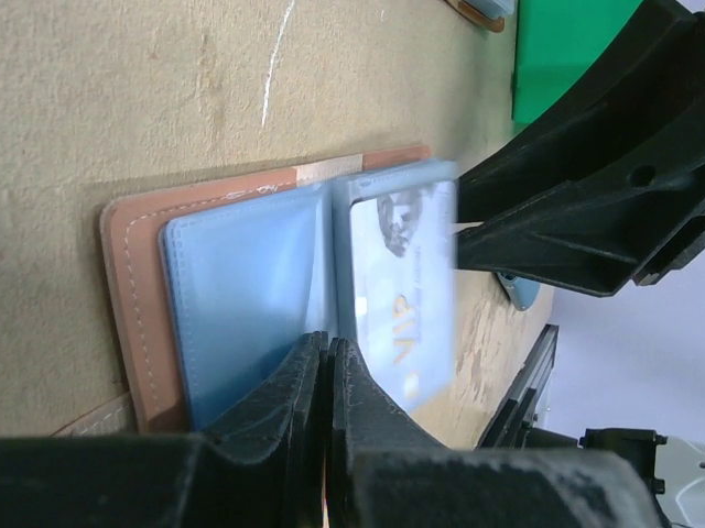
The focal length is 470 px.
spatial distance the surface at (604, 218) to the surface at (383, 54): 110 mm.
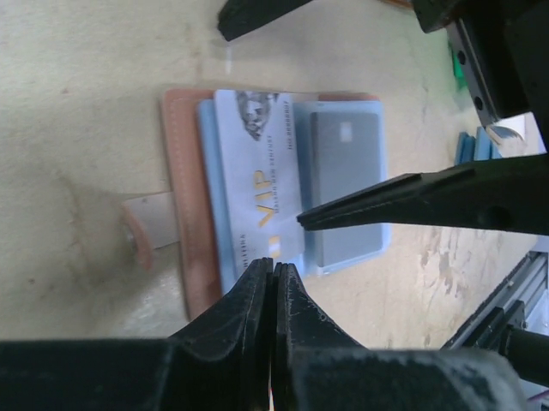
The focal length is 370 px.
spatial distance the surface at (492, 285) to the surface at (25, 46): 532 mm.
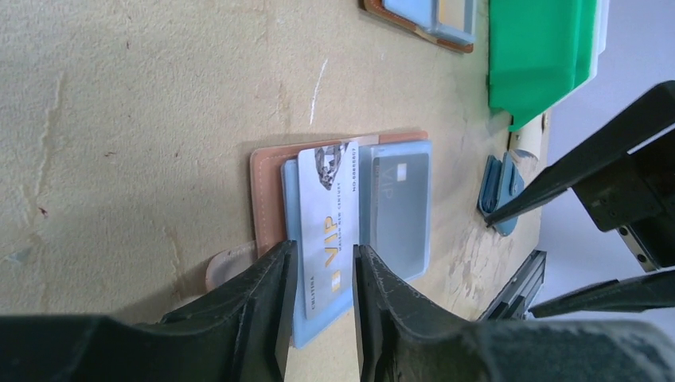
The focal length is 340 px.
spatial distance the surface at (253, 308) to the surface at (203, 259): 70 mm.
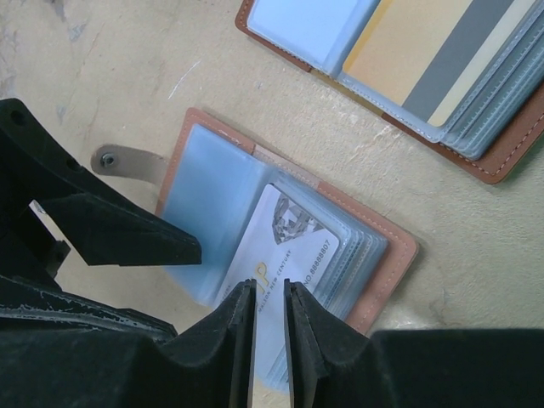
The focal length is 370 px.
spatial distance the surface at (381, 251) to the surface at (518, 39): 93 mm.
